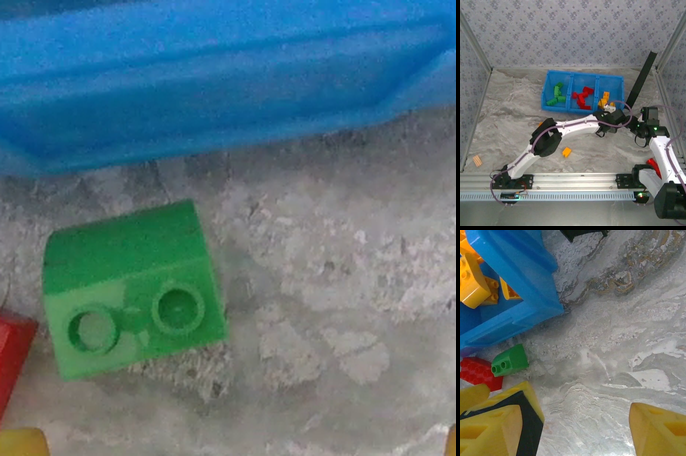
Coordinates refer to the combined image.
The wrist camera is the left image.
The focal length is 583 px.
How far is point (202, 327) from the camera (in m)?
0.107
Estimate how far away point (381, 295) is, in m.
0.138
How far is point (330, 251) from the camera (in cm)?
13.8
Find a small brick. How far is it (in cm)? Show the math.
Location: (132, 293)
Edge pixels: (45, 309), (214, 269)
Size in the image = √((214 - 45)² + (309 - 269)²) = 174 px
True size ≈ 3.1 cm
Depth = focal length × true size / size in the image = 583 × 3.1 / 174 = 10.4 cm
